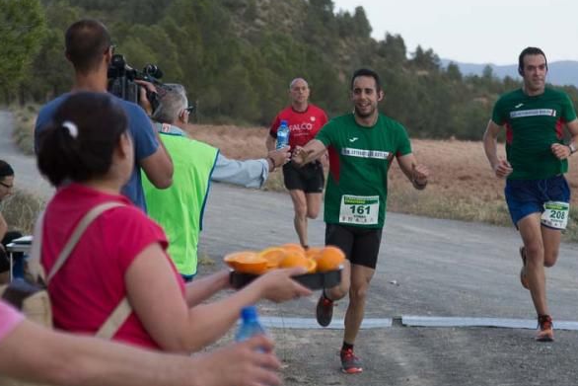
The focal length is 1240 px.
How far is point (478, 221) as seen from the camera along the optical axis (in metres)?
24.4

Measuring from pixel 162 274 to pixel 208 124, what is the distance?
2706 inches

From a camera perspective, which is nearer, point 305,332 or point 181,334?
point 181,334

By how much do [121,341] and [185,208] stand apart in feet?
9.58

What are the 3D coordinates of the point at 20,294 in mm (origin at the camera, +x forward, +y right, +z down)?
(3239, -689, 261)

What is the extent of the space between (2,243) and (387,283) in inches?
202

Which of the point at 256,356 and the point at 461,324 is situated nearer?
the point at 256,356

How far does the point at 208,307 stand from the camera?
3316mm

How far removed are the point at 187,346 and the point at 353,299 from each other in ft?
20.0

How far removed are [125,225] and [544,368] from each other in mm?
6625

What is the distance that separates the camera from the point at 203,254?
16.1m

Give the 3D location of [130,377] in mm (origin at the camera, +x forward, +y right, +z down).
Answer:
(2416, -304, 355)

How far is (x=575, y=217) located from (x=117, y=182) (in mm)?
20955

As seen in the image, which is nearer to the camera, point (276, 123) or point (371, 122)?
point (371, 122)

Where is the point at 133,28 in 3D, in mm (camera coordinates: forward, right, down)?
(74457, -9228, -9805)

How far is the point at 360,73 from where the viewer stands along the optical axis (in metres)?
9.27

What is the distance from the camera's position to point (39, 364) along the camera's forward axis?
236cm

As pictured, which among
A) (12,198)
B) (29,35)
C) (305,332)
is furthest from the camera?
(12,198)

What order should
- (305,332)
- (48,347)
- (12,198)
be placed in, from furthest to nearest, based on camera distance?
1. (12,198)
2. (305,332)
3. (48,347)

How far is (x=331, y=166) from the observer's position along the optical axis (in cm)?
925

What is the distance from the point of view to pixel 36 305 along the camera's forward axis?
320 centimetres

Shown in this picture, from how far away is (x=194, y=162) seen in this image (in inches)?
243

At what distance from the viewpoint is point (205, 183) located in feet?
20.4
